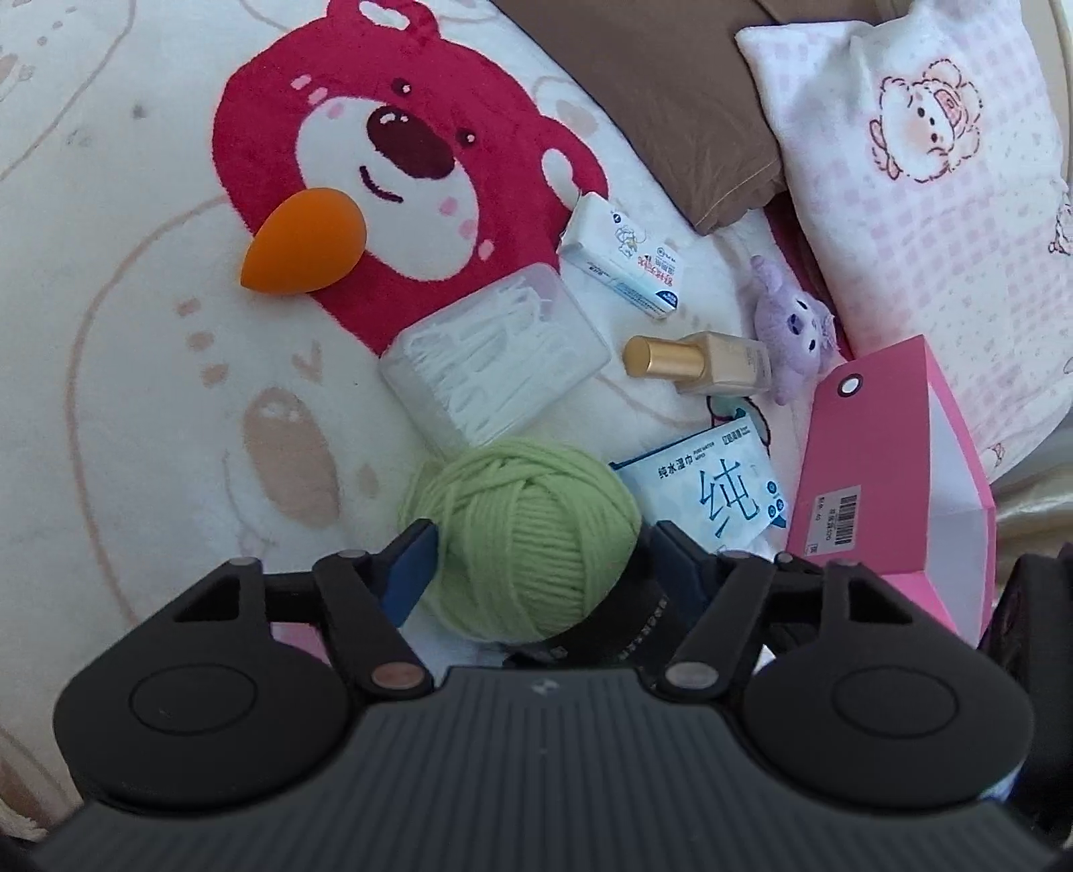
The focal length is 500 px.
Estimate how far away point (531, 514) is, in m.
0.139
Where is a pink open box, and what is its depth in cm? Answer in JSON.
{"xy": [899, 470], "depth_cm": 26.8}
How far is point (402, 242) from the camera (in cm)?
21.5
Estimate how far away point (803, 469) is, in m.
0.348
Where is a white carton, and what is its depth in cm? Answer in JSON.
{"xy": [624, 259], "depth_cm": 27.3}
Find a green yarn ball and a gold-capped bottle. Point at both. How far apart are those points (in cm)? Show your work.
Green yarn ball: at (530, 537), depth ≈ 13.6 cm
Gold-capped bottle: at (698, 359), depth ≈ 28.3 cm
Offset in the image plane ≈ 11.6 cm
Depth offset = 28.3 − 13.6 = 14.7 cm
Straight-line distance = √(offset in the image plane² + depth offset²) = √(11.6² + 14.7²) = 18.7 cm
